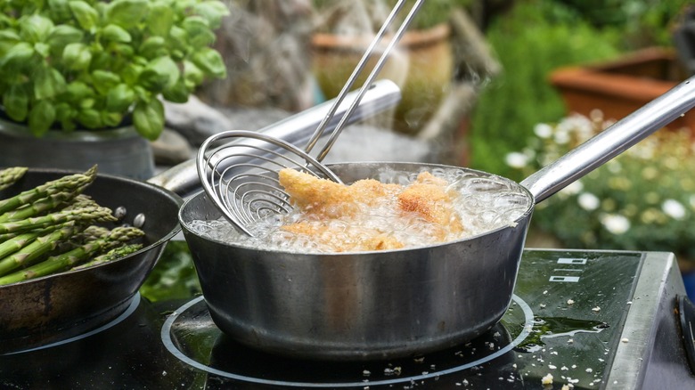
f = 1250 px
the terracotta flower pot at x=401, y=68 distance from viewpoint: 1.98 m.
